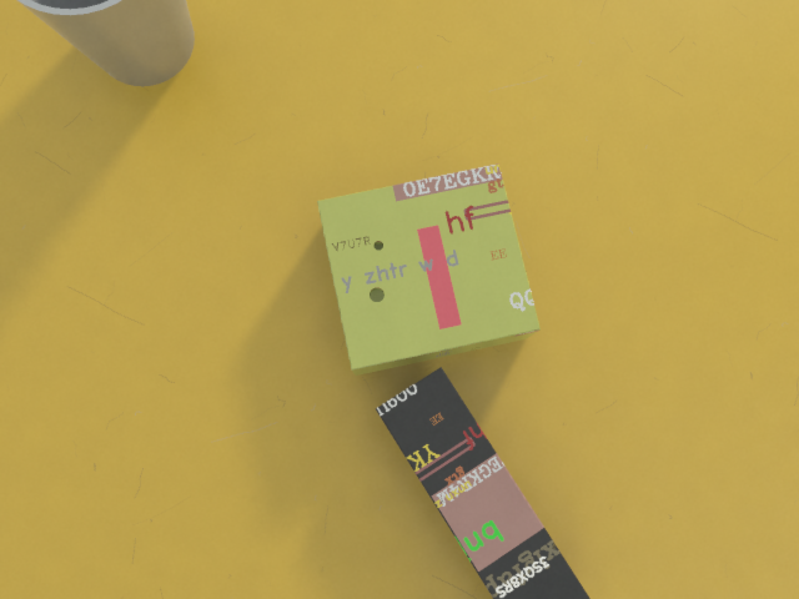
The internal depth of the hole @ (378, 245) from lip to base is 0.6 cm.
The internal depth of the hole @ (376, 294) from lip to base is 0.5 cm.
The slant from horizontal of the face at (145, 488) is 0°.
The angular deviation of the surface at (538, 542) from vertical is 90°.
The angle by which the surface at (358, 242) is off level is 0°.
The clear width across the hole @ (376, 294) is 0.7 cm.
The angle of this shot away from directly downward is 10°.
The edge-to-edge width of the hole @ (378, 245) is 0.5 cm.
